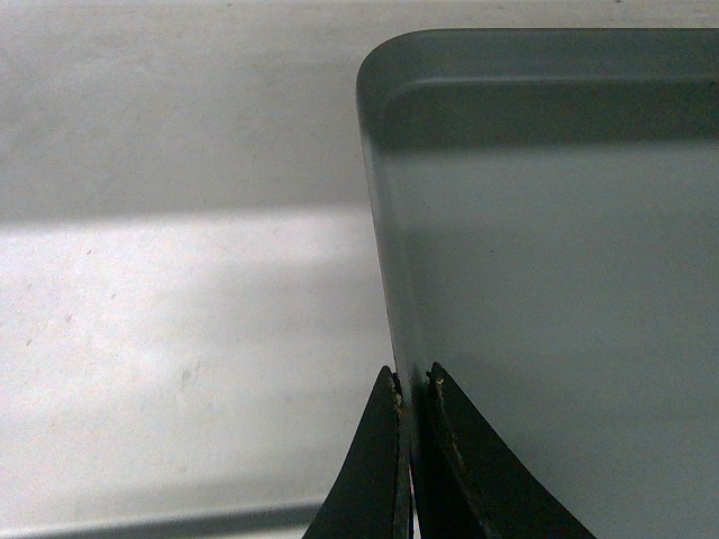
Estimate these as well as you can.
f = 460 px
[request] what is distance between the pale shelf near (x=169, y=337) and the tray near (x=562, y=281)
(Unit: inches) Number only.
[reply] 6.0
[request] Work out how far the tray near (x=562, y=281) is from the camera's viewpoint. (Unit: inches) Number only.
[reply] 4.8
[request] From the camera, how far is the pale shelf near (x=169, y=337) in inches? Number only.
[reply] 7.4
